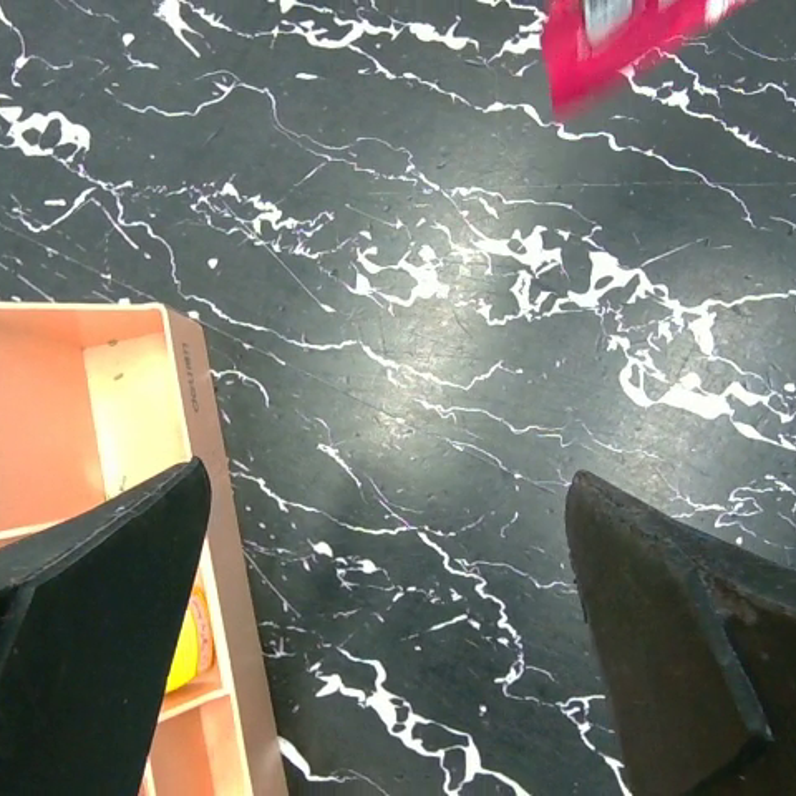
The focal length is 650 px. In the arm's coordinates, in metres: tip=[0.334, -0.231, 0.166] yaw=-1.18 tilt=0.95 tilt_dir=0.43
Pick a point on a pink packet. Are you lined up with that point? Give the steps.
Pink packet: at (592, 37)
Going straight down, the gripper lands at: (407, 470)
Error right in the image: about 0.053 m
Error up in the image: about 0.116 m
Image right, in the arm's axes = (cos(yaw), sin(yaw)) = (cos(-1.18), sin(-1.18)) = (0.381, -0.925)
Image up, in the arm's axes = (-sin(yaw), cos(yaw)) = (0.925, 0.381)
Move = error right * image right + error up * image up = 0.053 * (0.381, -0.925) + 0.116 * (0.925, 0.381) = (0.127, -0.005) m
Target = tip + move = (0.334, -0.231) + (0.127, -0.005) = (0.461, -0.236) m
Length of the move = sqrt(0.127^2 + (-0.005)^2) = 0.127 m
Lined up (within 0.02 m)? 0.127 >= 0.02, so no
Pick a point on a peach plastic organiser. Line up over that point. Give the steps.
Peach plastic organiser: at (80, 398)
Going straight down, the gripper lands at: (407, 470)
Error right in the image: about -0.154 m
Error up in the image: about 0.033 m
Image right, in the arm's axes = (cos(yaw), sin(yaw)) = (cos(-1.18), sin(-1.18)) = (0.381, -0.925)
Image up, in the arm's axes = (-sin(yaw), cos(yaw)) = (0.925, 0.381)
Move = error right * image right + error up * image up = -0.154 * (0.381, -0.925) + 0.033 * (0.925, 0.381) = (-0.028, 0.155) m
Target = tip + move = (0.334, -0.231) + (-0.028, 0.155) = (0.306, -0.076) m
Length of the move = sqrt((-0.028)^2 + 0.155^2) = 0.158 m
Lined up before moving (within 0.02 m)? 0.158 >= 0.02, so no
